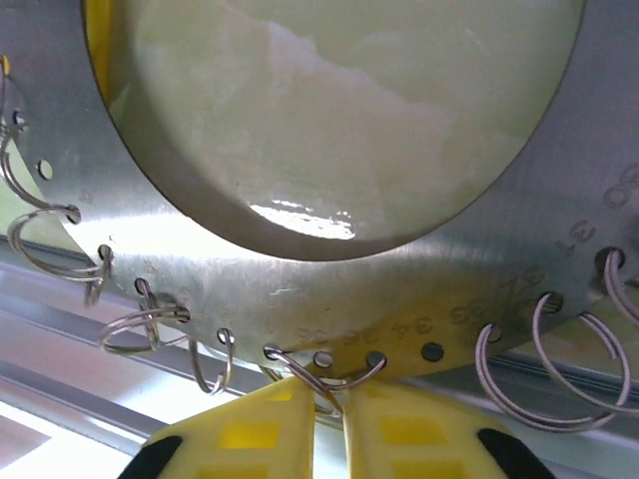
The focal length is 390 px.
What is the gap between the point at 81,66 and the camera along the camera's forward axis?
0.081 m

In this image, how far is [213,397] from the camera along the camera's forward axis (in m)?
0.110

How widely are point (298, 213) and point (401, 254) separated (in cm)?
2.4

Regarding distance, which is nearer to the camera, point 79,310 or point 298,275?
point 298,275

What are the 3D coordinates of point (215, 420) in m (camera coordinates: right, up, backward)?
(-0.019, -0.032, -0.070)

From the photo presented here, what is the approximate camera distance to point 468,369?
0.272ft

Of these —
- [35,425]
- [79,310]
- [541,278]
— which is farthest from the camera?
[35,425]

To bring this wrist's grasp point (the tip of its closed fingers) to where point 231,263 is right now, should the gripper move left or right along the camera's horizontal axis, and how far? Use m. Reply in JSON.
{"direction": "left", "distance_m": 0.022}

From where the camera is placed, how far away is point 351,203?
7.8cm

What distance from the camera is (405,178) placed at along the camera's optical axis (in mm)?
73

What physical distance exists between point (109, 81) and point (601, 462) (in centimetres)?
13.4

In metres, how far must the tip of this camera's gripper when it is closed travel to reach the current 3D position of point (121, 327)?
0.053

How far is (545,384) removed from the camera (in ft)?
0.256

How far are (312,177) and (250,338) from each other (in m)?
0.040

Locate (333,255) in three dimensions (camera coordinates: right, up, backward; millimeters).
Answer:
(2, -3, -83)

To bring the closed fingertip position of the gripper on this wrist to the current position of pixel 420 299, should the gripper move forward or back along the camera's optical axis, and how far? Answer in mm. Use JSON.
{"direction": "back", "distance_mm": 18}

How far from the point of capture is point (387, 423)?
7.0 centimetres

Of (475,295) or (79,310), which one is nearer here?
(475,295)

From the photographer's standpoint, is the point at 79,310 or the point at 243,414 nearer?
the point at 243,414

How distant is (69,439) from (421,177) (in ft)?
0.514

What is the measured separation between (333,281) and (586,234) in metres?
0.045

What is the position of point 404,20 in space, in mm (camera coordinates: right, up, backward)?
(14, 37, -66)

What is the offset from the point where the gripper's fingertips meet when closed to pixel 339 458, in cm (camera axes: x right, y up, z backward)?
(0.3, -2.0, -0.7)

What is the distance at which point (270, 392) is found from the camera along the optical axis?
8.0 centimetres

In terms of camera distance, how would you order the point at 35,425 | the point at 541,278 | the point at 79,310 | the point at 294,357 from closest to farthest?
the point at 541,278 → the point at 294,357 → the point at 79,310 → the point at 35,425

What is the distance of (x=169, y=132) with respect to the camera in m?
0.088

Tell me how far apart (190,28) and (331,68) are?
32mm
